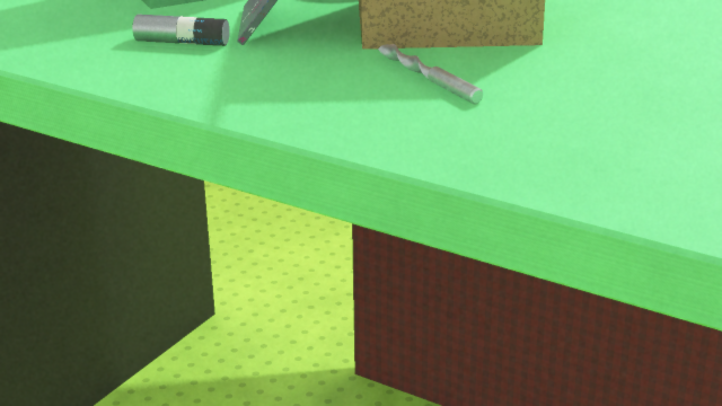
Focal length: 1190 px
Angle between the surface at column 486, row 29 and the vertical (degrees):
0 degrees
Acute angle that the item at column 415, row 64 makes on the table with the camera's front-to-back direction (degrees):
32 degrees
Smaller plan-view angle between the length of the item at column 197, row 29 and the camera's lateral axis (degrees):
11 degrees
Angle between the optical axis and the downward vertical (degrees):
62 degrees
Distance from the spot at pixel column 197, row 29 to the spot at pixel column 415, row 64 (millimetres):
121 millimetres
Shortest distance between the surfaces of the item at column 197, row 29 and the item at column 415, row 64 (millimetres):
83 millimetres
